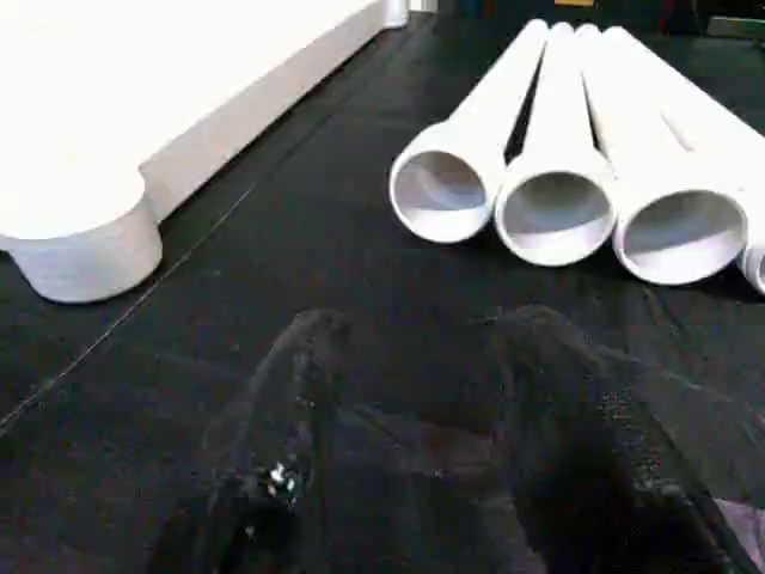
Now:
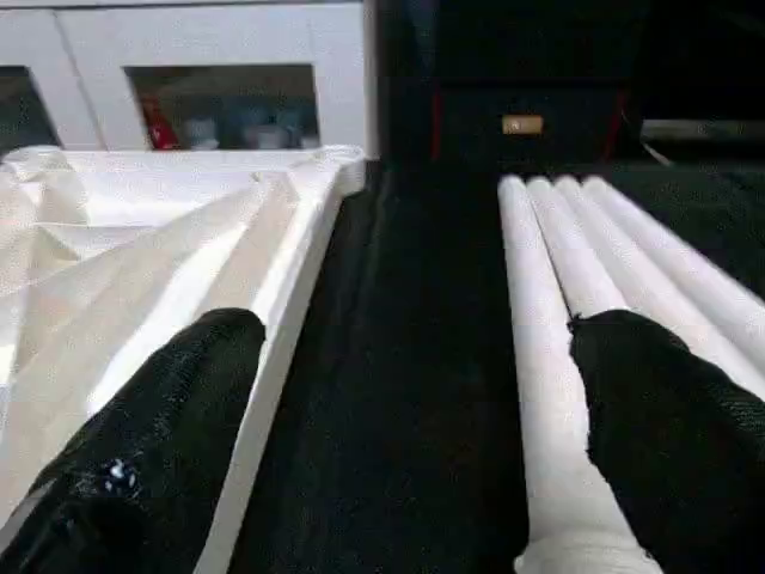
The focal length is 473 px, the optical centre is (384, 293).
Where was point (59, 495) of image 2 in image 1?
on the gripper
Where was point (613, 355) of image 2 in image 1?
on the gripper
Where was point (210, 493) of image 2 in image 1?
on the gripper
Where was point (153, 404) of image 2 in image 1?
on the gripper
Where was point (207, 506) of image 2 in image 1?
on the gripper
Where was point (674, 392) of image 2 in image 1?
on the gripper
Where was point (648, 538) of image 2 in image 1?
on the gripper
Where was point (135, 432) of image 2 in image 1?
on the gripper
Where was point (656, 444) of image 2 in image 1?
on the gripper
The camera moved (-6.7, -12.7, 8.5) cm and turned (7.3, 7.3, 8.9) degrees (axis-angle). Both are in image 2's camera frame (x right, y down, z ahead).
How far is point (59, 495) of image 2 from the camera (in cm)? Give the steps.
Same point in image 1: it moves with the camera, so can't triangulate
Estimated depth: about 5.1 cm
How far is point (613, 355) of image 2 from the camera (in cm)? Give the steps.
Same point in image 1: it moves with the camera, so can't triangulate
Estimated depth: about 8.5 cm
